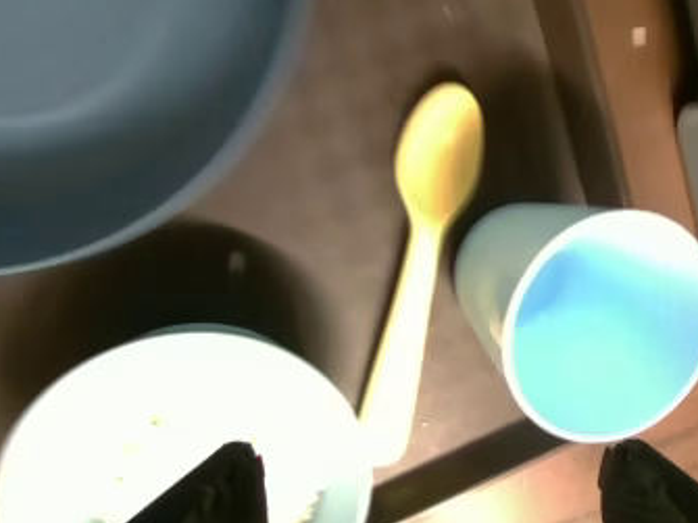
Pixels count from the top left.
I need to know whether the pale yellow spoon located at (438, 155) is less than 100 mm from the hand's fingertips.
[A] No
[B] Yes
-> A
